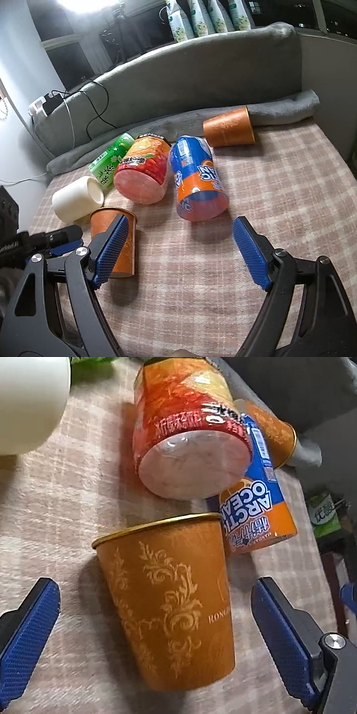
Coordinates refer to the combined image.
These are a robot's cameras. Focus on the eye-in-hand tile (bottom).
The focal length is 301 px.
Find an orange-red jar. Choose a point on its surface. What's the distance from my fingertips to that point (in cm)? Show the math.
Where the fingertips would meet: pixel (156, 579), depth ≈ 13.1 cm
Orange-red jar: pixel (187, 431), depth ≈ 17.3 cm
Forward = object depth - fingertip depth = 17.3 - 13.1 = 4.2 cm
Right of the fingertips ≈ 1.8 cm
Down from the fingertips ≈ -7.6 cm
Distance = sqrt(forward^2 + right^2 + down^2) = sqrt(4.2^2 + 1.8^2 + (-7.6)^2) = 8.9 cm
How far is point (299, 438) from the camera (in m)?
0.478
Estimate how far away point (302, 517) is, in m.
0.442
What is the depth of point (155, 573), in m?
0.130
